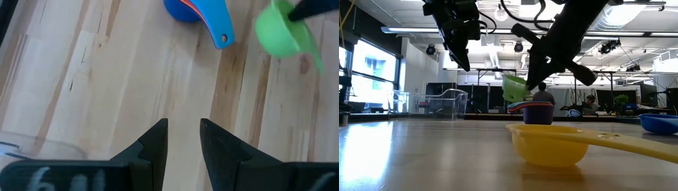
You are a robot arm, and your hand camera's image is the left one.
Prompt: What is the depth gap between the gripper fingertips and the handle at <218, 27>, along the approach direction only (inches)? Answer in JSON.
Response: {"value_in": 5.8}

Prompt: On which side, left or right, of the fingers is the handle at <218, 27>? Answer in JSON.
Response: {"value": "right"}

